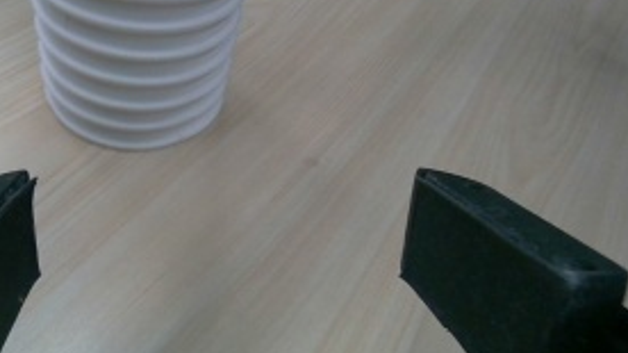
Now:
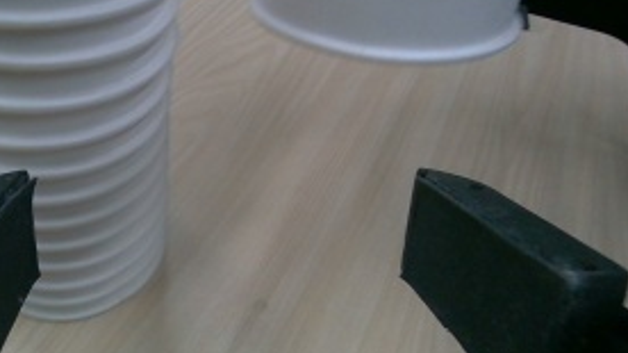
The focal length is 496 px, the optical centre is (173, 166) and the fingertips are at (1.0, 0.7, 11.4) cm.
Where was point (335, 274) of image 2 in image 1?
[384, 147]
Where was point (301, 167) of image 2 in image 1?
[357, 58]
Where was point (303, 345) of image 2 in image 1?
[350, 197]
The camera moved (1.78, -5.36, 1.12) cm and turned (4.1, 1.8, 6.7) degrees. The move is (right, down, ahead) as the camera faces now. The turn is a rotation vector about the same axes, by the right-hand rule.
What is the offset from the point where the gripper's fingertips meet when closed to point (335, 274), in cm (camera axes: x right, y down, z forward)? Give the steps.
In image 1: (384, 147)
Lens distortion: small
Corrected for the turn = (384, 147) rotated by (-4.1, -1.8, -6.7) degrees = (364, 159)
Shift in y = 159 - 274 = -115 px
Pixels from centre = 159 - 166 = -7 px
Depth = (focal length * move down - pixels from centre * move ahead) / shift = (496 * (-5.36) - (-7) * 1.12) / (-115) = (-2658.56 - (-7.84)) / (-115) = -2650.72 / (-115) = 23.0 cm
Right of the camera = (x - centre x) * depth / focal length = (335 - 173) * 23.0 / 496 = 7.5 cm
Down from the camera = (y - centre y) * depth / focal length = (274 - 166) * 23.0 / 496 = 5.0 cm
From the fingertips = (right, down, depth) - fingertips = (7.5, 5.0, 23.0) - (1.0, 0.7, 11.4) = (6.5, 4.3, 11.6) cm
Between the fingers? no
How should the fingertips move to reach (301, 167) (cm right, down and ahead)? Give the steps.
In image 1: (357, 58)
Lens distortion: small
Corrected for the turn = (357, 58) rotated by (-4.1, -1.8, -6.7) degrees = (326, 76)
Shift in y = 76 - 167 = -91 px
Pixels from centre = 76 - 166 = -90 px
Depth = (focal length * move down - pixels from centre * move ahead) / shift = (496 * (-5.36) - (-90) * 1.12) / (-91) = (-2658.56 - (-100.8)) / (-91) = -2557.76 / (-91) = 28.1 cm
Right of the camera = (x - centre x) * depth / focal length = (301 - 173) * 28.1 / 496 = 7.3 cm
Down from the camera = (y - centre y) * depth / focal length = (167 - 166) * 28.1 / 496 = 0.1 cm
From the fingertips = (right, down, depth) - fingertips = (7.3, 0.1, 28.1) - (1.0, 0.7, 11.4) = (6.3, -0.6, 16.7) cm
Between the fingers? no
